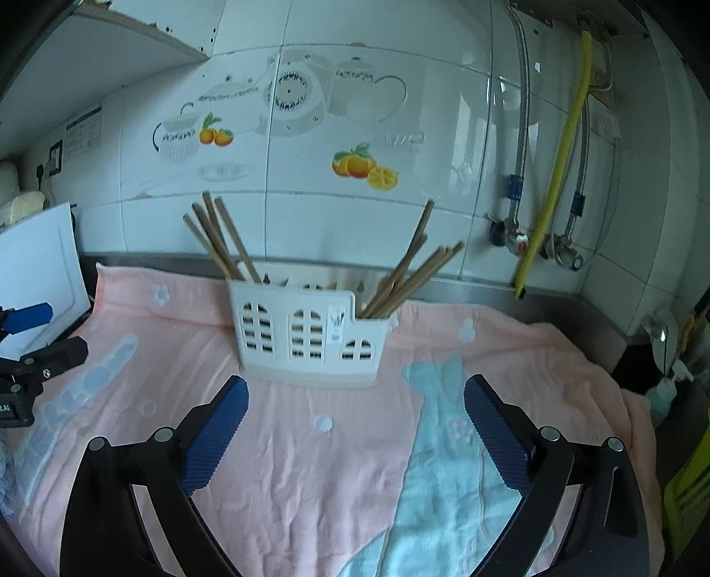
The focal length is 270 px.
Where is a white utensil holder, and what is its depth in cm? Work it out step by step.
Location: (299, 331)
Edges: (234, 319), (390, 331)
Size in pixels = √((390 - 234)² + (331 - 319)²) = 156 px
Real size ≈ 19.0 cm
Depth = focal length · real size / size in pixels = 270 · 19.0 / 156 = 32.9 cm
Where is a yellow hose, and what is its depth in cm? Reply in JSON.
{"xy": [536, 241], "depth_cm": 39.3}
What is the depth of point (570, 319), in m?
0.46
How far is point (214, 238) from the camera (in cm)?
24.3
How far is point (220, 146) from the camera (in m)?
0.34
